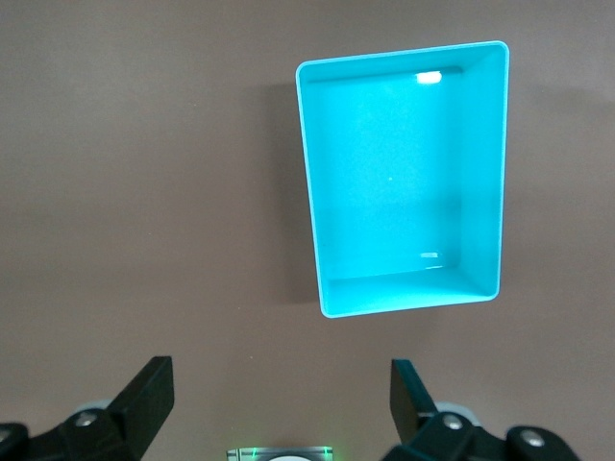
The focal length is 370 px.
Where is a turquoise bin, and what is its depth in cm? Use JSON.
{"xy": [405, 127], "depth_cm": 53.0}
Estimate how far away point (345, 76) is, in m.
0.50
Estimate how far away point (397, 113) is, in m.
0.52
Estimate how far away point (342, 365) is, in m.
0.64
